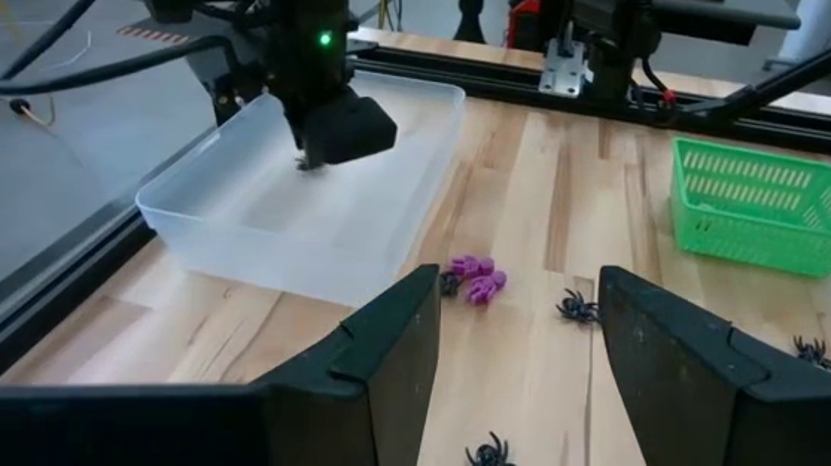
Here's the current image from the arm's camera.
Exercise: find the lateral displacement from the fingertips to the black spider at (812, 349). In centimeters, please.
right 23.2
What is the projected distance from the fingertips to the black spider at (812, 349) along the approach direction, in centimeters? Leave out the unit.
19.4
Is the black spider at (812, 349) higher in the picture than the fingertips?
no
